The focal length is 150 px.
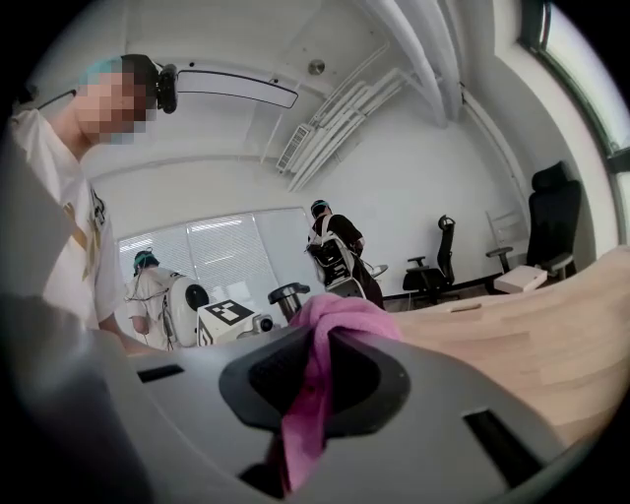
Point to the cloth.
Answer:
(325, 345)

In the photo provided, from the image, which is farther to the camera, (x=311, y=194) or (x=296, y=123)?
(x=311, y=194)

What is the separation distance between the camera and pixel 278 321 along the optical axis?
7.314 feet

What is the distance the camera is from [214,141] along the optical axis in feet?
6.094

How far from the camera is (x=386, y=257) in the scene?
2.259m

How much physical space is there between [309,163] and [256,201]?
1.195m

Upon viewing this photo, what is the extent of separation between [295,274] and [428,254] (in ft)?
7.019

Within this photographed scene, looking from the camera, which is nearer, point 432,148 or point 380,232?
point 432,148

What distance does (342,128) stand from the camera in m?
1.876

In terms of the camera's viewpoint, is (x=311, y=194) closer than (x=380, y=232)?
No

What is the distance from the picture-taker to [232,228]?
7.399ft

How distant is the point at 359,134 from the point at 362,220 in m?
1.481

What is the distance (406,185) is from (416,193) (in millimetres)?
191

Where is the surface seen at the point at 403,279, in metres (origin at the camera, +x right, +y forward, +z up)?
(1.324, 2.106, -0.412)

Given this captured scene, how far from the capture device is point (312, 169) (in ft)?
8.377

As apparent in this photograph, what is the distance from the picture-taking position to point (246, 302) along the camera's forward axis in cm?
206.5

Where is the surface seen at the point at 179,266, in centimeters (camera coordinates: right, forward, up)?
(-195.8, 166.6, -19.6)

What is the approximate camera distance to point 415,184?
5.577 feet
